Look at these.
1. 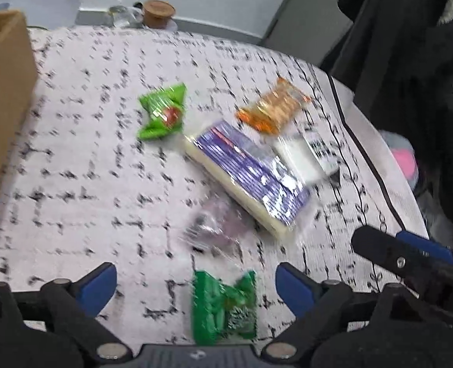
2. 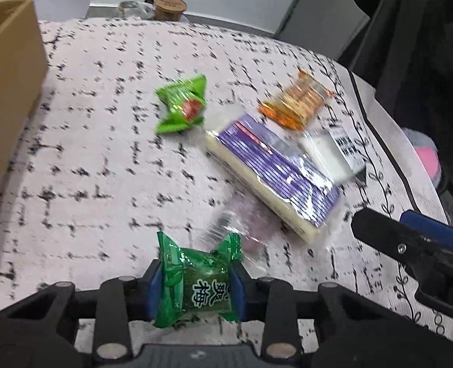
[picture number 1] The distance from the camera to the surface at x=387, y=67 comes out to 30.2 cm.
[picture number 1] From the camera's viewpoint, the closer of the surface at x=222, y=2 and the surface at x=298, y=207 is the surface at x=298, y=207.
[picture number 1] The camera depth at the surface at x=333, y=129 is 32.9 cm.
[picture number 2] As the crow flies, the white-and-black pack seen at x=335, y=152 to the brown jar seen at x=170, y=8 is 102.0 cm.
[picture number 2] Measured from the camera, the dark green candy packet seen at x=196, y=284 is 13.1 cm away.
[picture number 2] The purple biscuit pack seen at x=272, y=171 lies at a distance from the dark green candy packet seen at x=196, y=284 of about 10.6 cm.
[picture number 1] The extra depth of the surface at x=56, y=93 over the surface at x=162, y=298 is 5.6 cm.
